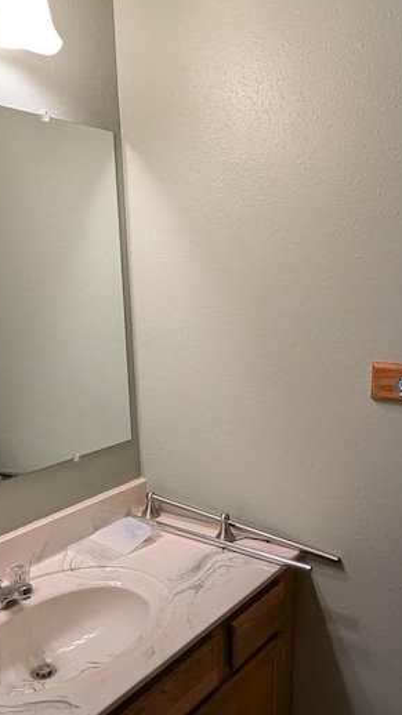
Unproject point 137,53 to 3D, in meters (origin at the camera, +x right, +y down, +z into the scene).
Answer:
(-0.14, -0.69, 1.71)

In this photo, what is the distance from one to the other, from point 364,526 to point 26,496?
0.81m

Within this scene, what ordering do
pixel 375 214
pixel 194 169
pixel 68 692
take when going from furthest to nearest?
pixel 194 169 → pixel 375 214 → pixel 68 692

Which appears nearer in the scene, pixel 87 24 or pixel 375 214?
pixel 375 214

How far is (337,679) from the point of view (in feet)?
5.06

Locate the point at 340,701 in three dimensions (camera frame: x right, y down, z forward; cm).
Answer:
(37, 92, 155)

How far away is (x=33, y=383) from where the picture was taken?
156cm

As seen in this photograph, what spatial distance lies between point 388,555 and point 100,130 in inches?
48.7

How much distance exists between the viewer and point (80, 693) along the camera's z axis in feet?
3.35

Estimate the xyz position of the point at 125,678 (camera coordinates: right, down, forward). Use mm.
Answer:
(-135, 565, 1055)

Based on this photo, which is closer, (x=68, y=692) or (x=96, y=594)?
(x=68, y=692)

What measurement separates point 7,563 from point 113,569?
0.78ft

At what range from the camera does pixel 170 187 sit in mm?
1682

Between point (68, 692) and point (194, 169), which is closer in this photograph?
point (68, 692)

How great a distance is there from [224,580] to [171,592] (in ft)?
0.41

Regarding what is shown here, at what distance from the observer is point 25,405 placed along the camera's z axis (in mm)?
1543

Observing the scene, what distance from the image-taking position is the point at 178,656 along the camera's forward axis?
1.16m

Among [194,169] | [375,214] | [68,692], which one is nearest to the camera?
[68,692]

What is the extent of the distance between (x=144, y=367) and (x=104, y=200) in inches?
16.6

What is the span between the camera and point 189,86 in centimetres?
162

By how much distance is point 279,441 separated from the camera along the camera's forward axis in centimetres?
157

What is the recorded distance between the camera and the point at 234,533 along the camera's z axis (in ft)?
5.35

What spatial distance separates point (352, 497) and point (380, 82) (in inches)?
34.2
